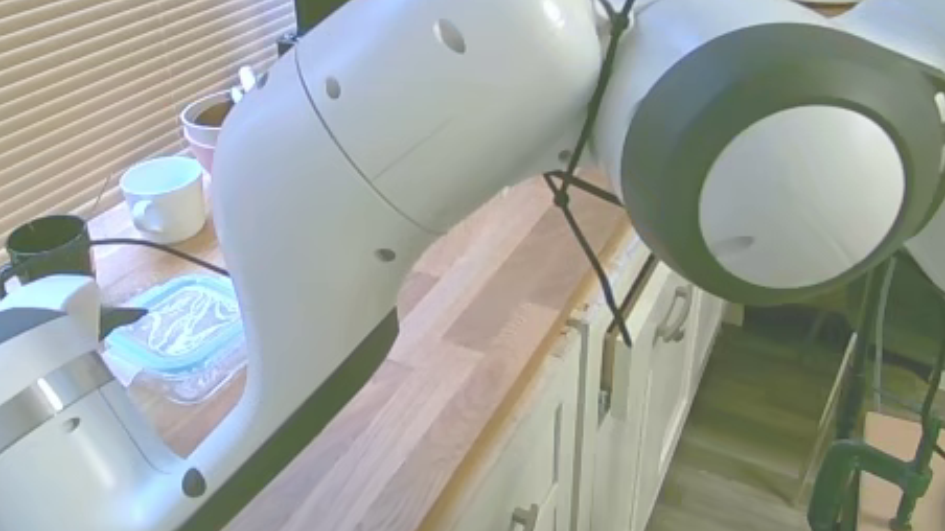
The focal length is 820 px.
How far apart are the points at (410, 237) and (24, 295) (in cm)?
36.1
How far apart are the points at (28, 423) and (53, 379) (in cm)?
2.4
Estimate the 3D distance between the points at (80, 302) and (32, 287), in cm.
4.0
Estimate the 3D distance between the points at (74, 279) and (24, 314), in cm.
16.9
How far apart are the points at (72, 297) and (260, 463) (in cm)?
27.0
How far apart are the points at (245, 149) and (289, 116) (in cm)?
2.6
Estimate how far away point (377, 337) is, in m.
0.369
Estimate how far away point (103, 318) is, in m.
0.666
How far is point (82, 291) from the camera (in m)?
0.610
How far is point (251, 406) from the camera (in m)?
0.374
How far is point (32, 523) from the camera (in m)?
0.411
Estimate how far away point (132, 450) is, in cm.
43.4
